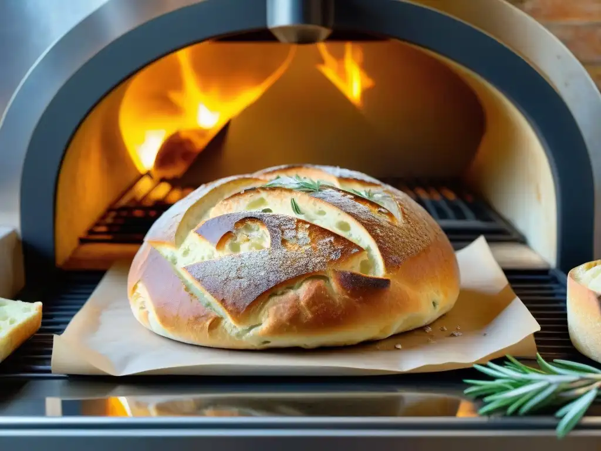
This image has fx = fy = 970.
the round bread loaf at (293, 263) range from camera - 71.7 centimetres
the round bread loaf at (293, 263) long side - 24.8 centimetres
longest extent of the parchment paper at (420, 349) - 36.7 centimetres
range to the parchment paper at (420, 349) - 72.6 centimetres
